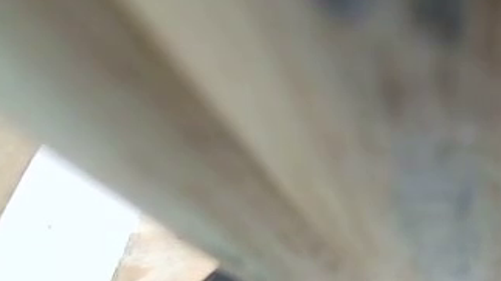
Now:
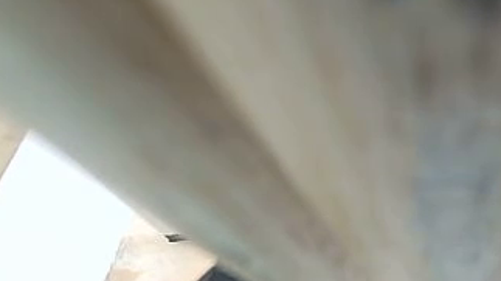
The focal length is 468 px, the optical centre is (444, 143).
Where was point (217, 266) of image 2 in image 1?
on the gripper
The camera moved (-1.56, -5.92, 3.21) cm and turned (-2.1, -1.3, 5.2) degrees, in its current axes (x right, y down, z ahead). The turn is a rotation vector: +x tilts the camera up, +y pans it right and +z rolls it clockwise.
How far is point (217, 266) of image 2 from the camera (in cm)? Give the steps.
Same point in image 1: it moves with the camera, so can't triangulate
Depth ~ 6.8 cm
